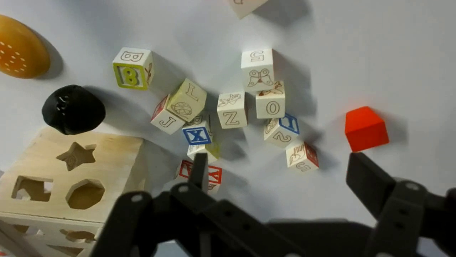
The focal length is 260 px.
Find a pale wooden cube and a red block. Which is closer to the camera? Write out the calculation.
Pale wooden cube: at (133, 65), depth ~ 25.2 cm
Red block: at (366, 133), depth ~ 28.7 cm
Depths: 25.2 < 28.7
Answer: pale wooden cube
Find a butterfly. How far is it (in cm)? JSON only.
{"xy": [260, 77], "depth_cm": 25.5}
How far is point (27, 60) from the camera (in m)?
0.275
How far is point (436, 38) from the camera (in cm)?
24.7
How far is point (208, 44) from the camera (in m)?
0.266
